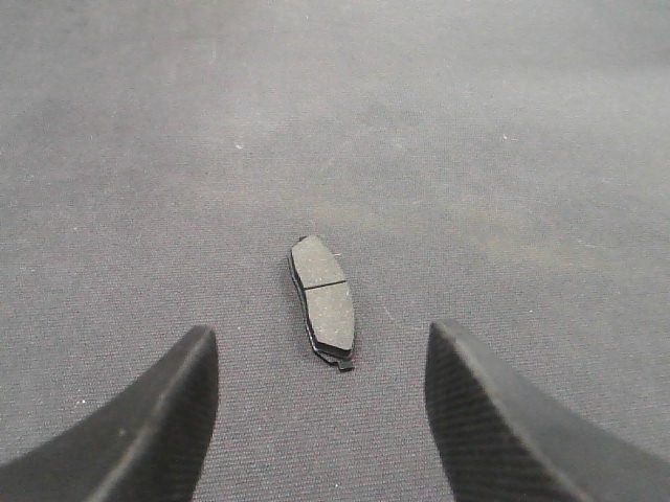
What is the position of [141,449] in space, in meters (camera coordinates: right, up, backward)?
(-0.024, -0.030, -0.069)

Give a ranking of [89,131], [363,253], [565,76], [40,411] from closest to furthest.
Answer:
1. [40,411]
2. [363,253]
3. [89,131]
4. [565,76]

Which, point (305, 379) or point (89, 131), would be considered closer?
point (305, 379)

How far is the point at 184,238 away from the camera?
403mm

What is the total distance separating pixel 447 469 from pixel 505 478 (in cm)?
2.8

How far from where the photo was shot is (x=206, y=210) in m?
0.427

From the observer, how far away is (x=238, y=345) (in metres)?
0.343

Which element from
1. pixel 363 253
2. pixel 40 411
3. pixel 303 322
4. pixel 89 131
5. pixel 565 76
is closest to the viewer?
pixel 40 411

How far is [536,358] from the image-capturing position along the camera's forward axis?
35.9 centimetres

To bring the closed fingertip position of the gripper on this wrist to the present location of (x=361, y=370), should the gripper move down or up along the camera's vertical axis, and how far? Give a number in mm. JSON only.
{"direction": "down", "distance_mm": 64}

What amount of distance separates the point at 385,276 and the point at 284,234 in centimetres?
8.9

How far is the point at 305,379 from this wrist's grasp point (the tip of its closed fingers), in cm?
22.1

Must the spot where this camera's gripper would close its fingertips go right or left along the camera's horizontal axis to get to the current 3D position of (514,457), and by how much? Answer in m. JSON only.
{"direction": "right", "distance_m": 0.028}

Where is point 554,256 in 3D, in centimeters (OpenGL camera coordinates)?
(19.4, -2.3, -43.0)

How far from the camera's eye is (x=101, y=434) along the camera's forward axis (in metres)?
0.073

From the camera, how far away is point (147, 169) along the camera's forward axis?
0.456 meters

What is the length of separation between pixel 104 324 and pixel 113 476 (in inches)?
12.13

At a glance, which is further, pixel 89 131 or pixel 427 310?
pixel 89 131

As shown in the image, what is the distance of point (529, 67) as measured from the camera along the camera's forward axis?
0.669 m

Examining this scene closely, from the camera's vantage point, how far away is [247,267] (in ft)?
1.280

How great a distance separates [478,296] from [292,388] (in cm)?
16.1

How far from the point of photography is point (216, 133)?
504 millimetres

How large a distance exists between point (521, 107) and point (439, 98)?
0.097m

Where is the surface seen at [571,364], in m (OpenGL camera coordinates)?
(0.173, -0.094, -0.359)

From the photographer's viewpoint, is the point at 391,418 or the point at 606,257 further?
the point at 606,257

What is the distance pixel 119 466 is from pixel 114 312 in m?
0.311

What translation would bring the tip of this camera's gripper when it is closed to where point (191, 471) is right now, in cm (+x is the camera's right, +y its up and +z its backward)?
(-2.5, -1.5, 2.4)
